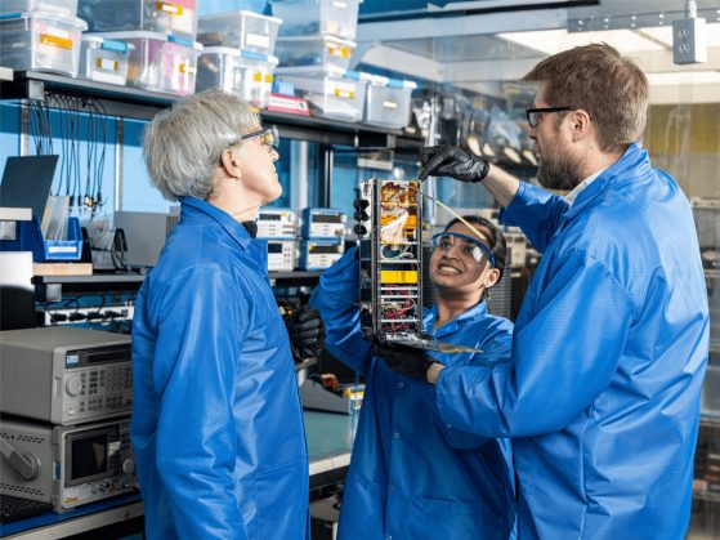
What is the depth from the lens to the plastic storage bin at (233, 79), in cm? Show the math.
Edge pixels: (197, 68), (272, 83)
Physical size across the line of sight ≈ 31.0 cm
Size in pixels = √((272 − 197)² + (83 − 68)²) = 76 px
Focal length ≈ 970 px
Distance = focal length × physical size ÷ size in pixels = 970 × 31.0 ÷ 76 = 395.7 cm
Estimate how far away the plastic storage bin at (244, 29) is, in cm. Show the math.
Edge pixels: (197, 24), (277, 35)
Physical size across the line of sight ≈ 33.6 cm
Size in pixels = √((277 − 197)² + (35 − 24)²) = 81 px
Distance = focal length × physical size ÷ size in pixels = 970 × 33.6 ÷ 81 = 402.4 cm
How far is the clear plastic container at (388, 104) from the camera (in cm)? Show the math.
Edge pixels: (388, 78), (388, 128)
Physical size across the line of sight ≈ 23.7 cm
Size in pixels = 128 − 78 = 50 px
Distance = focal length × physical size ÷ size in pixels = 970 × 23.7 ÷ 50 = 459.8 cm
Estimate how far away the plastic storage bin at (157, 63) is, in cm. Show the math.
Edge pixels: (100, 34), (200, 52)
Physical size across the line of sight ≈ 37.5 cm
Size in pixels = √((200 − 100)² + (52 − 34)²) = 102 px
Distance = focal length × physical size ÷ size in pixels = 970 × 37.5 ÷ 102 = 356.6 cm
